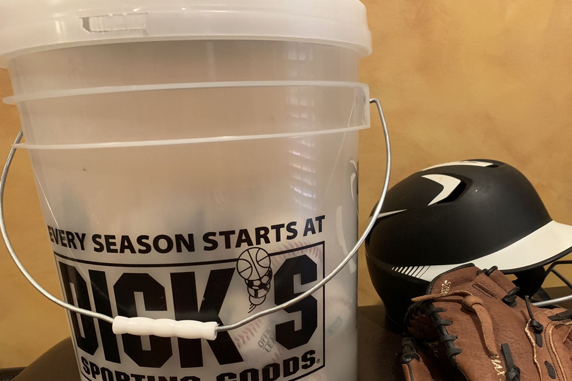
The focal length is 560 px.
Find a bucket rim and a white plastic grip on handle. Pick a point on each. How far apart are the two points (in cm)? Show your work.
Bucket rim: at (177, 85), depth: about 39.3 cm
White plastic grip on handle: at (164, 328), depth: about 43.4 cm
Gap across the image: about 17.9 cm
Depth gap = 43.4 - 39.3 = 4.1 cm
Distance = sqrt(gap across the image^2 + depth gap^2) = sqrt(17.9^2 + 4.1^2) = 18.4 cm
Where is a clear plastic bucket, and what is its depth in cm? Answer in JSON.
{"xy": [204, 242], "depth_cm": 43.8}
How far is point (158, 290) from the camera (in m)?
0.45
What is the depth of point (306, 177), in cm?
46.3
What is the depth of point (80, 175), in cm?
43.3
